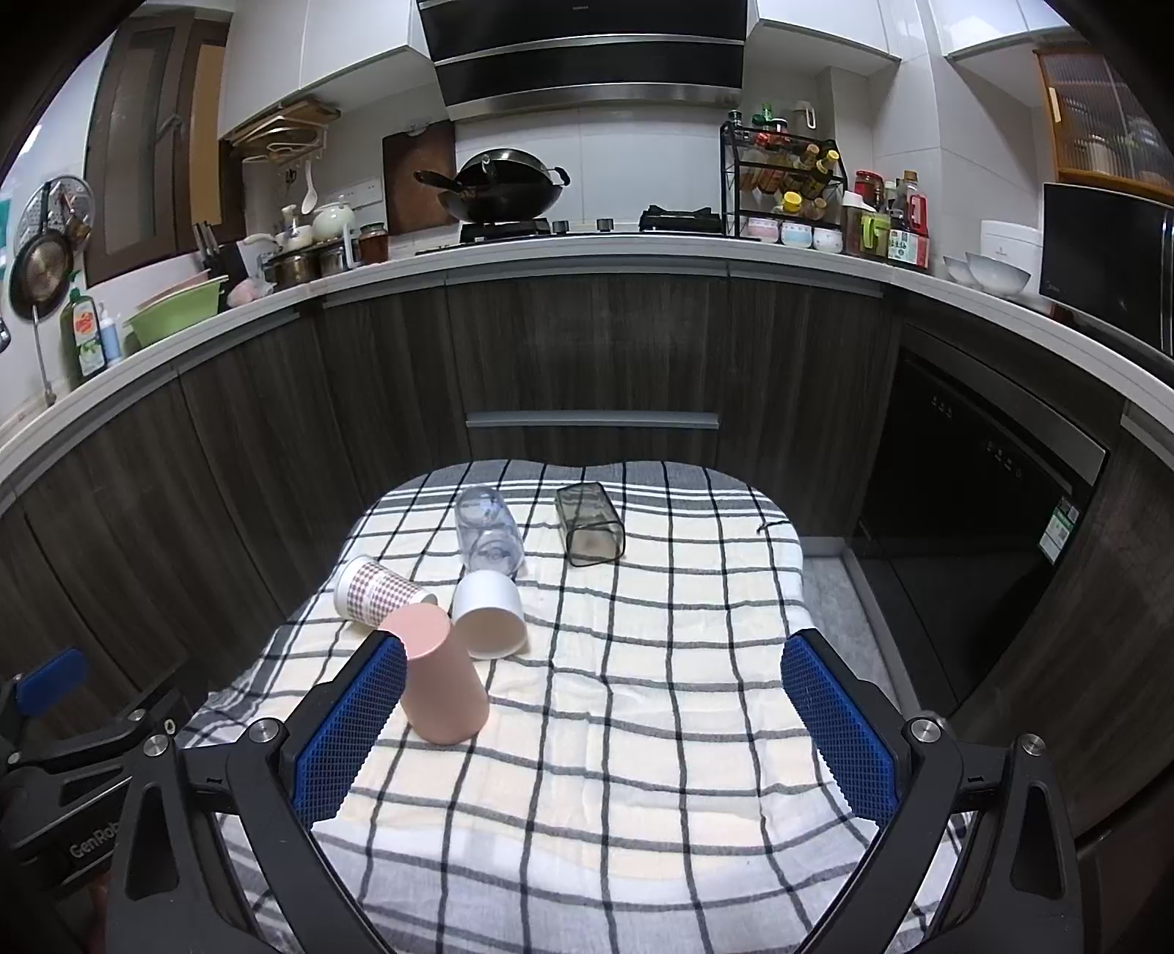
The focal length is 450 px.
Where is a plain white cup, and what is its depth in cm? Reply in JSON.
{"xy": [486, 601], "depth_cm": 37.5}
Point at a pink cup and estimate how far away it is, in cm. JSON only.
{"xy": [446, 704], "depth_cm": 30.0}
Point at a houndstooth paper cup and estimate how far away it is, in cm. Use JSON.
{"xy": [368, 591], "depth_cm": 39.4}
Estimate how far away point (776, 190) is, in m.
1.02
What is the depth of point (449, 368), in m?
0.96
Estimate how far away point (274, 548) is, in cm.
83.5
